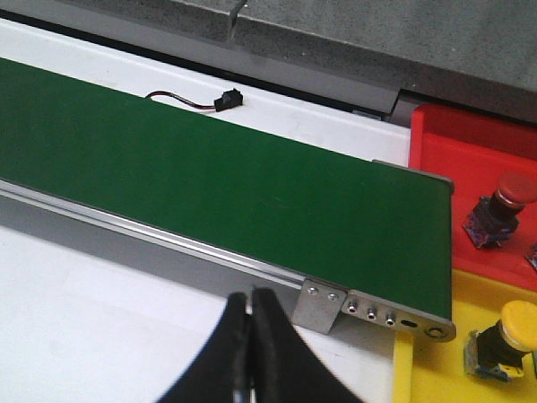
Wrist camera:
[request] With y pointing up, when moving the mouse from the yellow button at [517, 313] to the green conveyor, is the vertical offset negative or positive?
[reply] positive
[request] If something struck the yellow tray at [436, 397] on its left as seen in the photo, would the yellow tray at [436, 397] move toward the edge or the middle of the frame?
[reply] the edge
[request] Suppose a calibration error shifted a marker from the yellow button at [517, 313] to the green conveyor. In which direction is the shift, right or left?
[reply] left
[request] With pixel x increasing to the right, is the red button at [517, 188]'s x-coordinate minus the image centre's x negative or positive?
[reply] positive
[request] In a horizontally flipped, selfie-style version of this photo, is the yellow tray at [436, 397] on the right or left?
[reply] left
